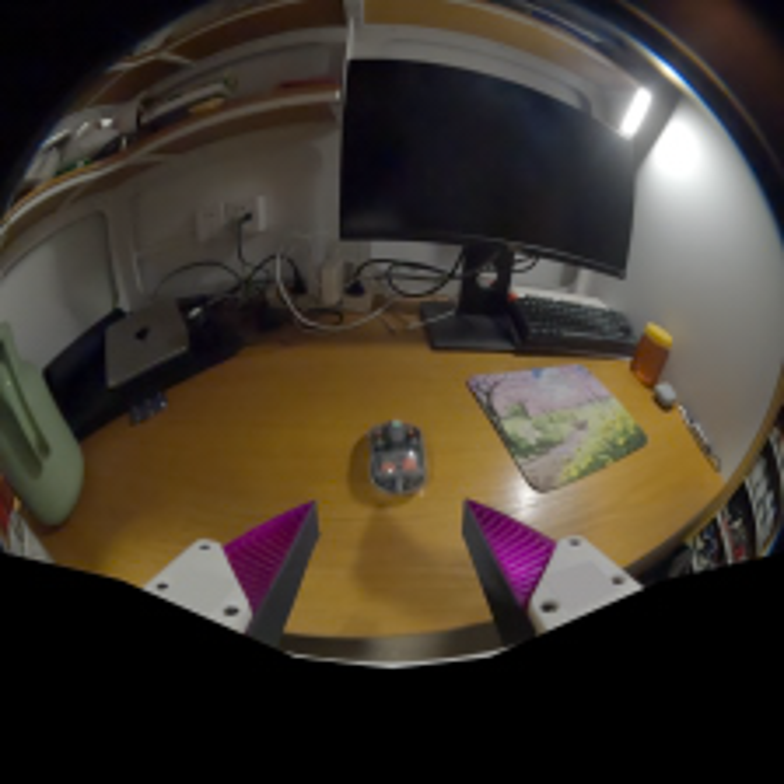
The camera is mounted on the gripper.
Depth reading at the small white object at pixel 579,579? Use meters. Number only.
0.068
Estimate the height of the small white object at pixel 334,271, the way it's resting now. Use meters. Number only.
0.112
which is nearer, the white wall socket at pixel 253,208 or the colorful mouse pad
colorful mouse pad
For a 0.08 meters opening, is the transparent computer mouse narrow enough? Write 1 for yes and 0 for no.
1
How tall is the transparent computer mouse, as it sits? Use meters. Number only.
0.032
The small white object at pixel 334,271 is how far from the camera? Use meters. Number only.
0.547
